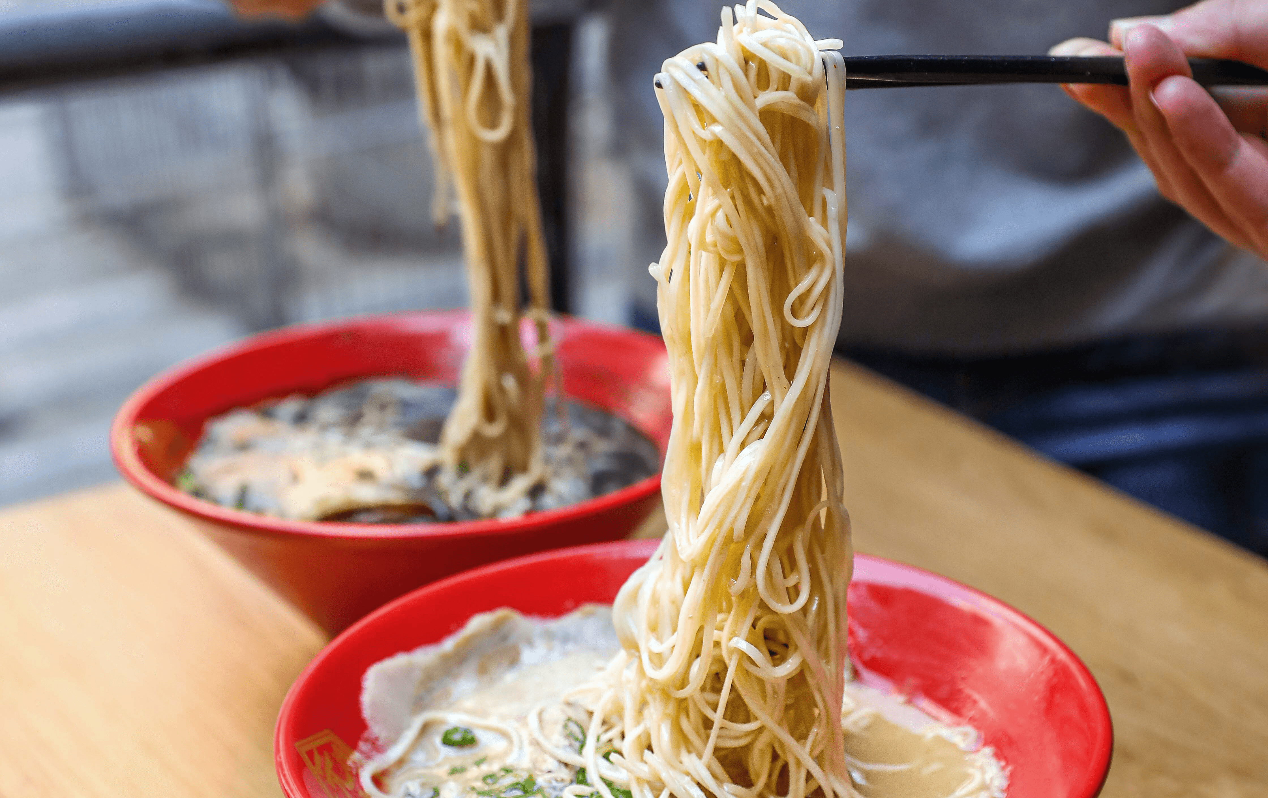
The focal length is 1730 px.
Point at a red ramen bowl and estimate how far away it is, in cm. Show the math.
Pixel: (883, 649)
Opposite edges: (318, 655), (1092, 680)
Span in the image = √((1092 − 318)² + (680 − 655)²) = 774 px
Real span ≈ 21.6 cm
Depth = focal length × real span / span in the image = 1730 × 21.6 / 774 = 48.3 cm
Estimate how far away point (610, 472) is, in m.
0.605
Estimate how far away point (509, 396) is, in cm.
60.3
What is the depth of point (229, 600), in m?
0.589
